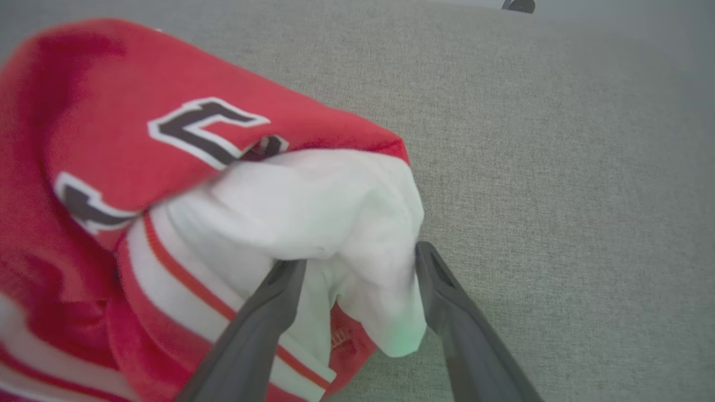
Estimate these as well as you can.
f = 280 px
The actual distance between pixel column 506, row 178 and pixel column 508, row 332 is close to 3.6 in.
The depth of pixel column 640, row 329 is 5.8 in.
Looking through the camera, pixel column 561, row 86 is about 8.5 in away.
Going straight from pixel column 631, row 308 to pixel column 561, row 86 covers 6.6 in.
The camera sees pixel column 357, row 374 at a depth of 5.2 in.
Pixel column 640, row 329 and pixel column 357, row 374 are 6.3 in apart.
